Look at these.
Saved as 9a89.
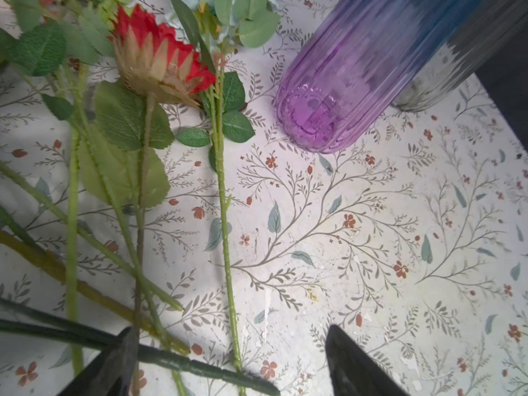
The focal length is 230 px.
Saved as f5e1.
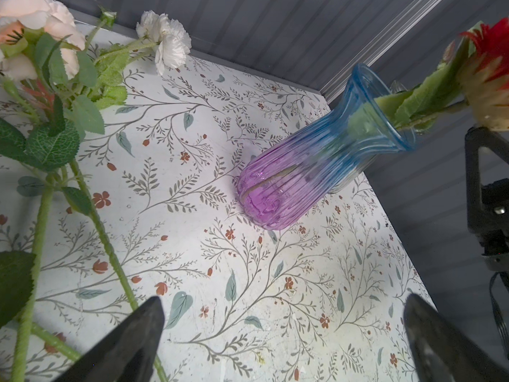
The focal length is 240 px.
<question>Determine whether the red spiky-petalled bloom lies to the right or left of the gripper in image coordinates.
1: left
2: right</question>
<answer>2</answer>
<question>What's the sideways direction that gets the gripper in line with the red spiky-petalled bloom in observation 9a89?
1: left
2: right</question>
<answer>1</answer>
